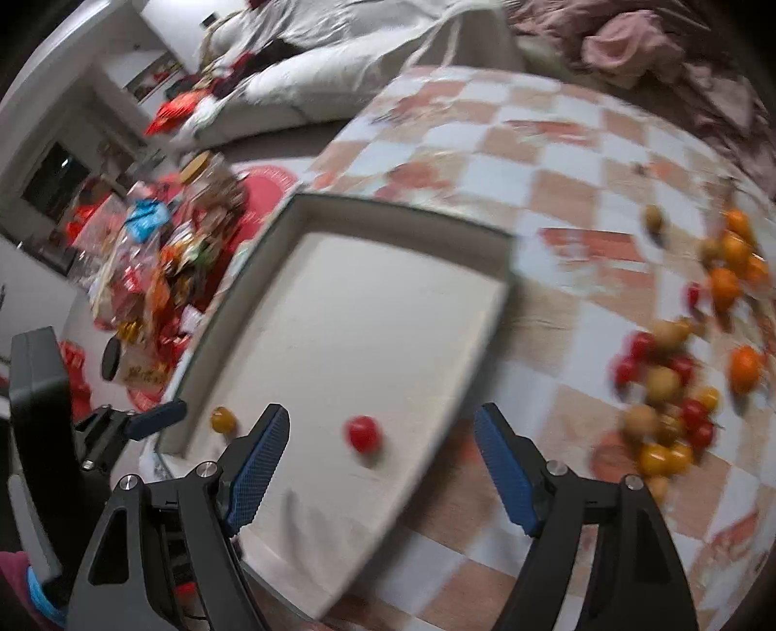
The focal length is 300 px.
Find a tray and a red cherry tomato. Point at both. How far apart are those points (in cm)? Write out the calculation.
Tray: pixel (357, 307), depth ≈ 22.6 cm
Red cherry tomato: pixel (362, 430), depth ≈ 17.2 cm
Gap across the image ≈ 7.7 cm
Depth gap = 22.6 − 17.2 = 5.4 cm
Total distance = √(gap across the image² + depth gap²) = √(7.7² + 5.4²) = 9.4 cm
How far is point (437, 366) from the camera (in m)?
0.192
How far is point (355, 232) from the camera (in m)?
0.256
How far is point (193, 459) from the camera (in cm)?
22.6
